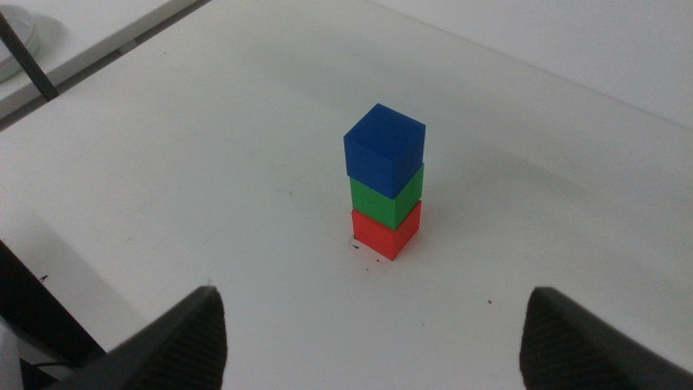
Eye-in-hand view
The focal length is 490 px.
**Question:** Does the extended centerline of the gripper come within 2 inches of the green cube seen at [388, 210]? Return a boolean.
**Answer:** False

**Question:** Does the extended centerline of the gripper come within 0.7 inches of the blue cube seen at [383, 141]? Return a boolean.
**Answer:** False

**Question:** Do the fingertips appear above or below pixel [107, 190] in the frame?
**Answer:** Below

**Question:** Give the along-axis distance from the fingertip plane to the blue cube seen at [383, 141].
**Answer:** 28.3 centimeters

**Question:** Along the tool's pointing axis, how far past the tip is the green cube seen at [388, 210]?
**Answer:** 30.2 centimeters

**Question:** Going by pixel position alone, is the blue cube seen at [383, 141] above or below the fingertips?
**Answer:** Above

